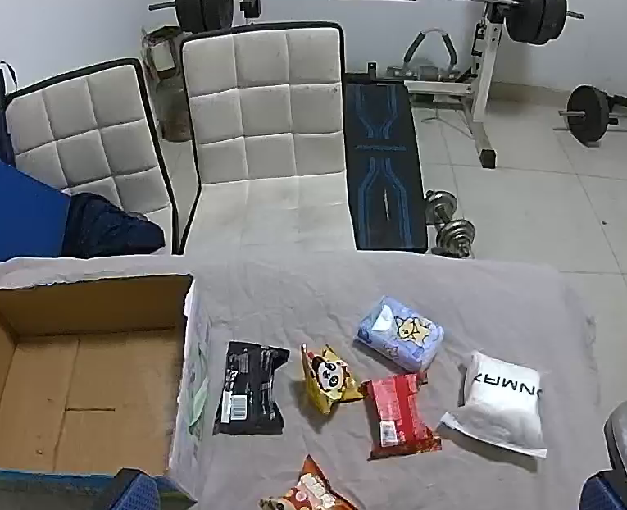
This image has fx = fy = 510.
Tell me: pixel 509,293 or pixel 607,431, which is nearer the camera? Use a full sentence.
When pixel 509,293 and pixel 607,431 are compared by distance to the camera, the closer is pixel 509,293.
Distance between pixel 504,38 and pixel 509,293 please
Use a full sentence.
The real-world distance between pixel 504,38 and pixel 509,293 is approximately 195.4 cm.
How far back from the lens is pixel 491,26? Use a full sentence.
Judging by eye, pixel 491,26 is 187.0 cm from the camera.
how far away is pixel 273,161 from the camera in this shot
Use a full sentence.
Pixel 273,161 lies at roughly 133.1 cm from the camera.
